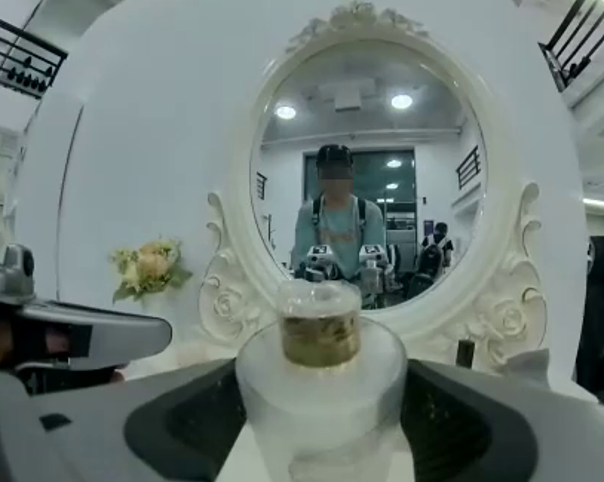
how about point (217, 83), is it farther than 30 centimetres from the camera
Yep.
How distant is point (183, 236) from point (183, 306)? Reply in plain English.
They're about 16.2 centimetres apart.
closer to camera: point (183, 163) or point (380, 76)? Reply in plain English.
Looks like point (380, 76).
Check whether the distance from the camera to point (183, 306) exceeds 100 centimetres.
Nope.
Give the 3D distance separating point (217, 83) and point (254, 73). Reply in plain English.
My estimate is 11.3 centimetres.
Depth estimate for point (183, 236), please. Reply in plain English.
Depth: 49.3 centimetres.
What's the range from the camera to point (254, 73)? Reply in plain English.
I'd estimate 46.0 centimetres.
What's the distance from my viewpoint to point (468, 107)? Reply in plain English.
Maybe 32.1 centimetres.
